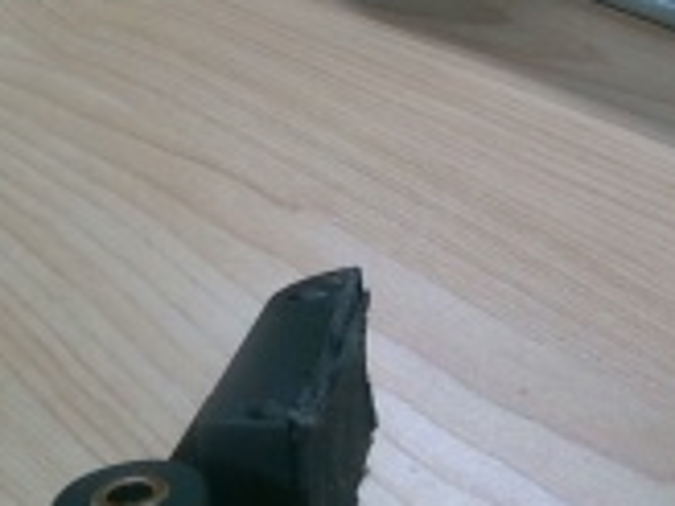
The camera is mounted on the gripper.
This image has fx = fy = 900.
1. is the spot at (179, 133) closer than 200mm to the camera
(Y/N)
N
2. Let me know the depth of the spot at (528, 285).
around 221mm
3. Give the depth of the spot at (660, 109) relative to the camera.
around 246mm
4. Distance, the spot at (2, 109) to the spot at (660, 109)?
around 214mm
